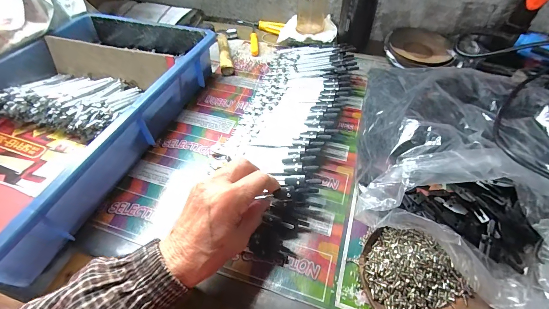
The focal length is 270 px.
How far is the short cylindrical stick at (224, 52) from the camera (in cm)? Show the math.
Endpoints: (221, 33), (228, 76)
Actual size ≈ 8.8 cm
Apparent size = √((228 - 221)² + (76 - 33)²) = 44 px
Distance = focal length × actual size / apparent size = 270 × 8.8 / 44 = 54.0 cm
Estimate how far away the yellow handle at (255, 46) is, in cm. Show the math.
Endpoints: (254, 32), (254, 56)
Actual size ≈ 5.1 cm
Apparent size = 56 - 32 = 24 px
Distance = focal length × actual size / apparent size = 270 × 5.1 / 24 = 57.4 cm
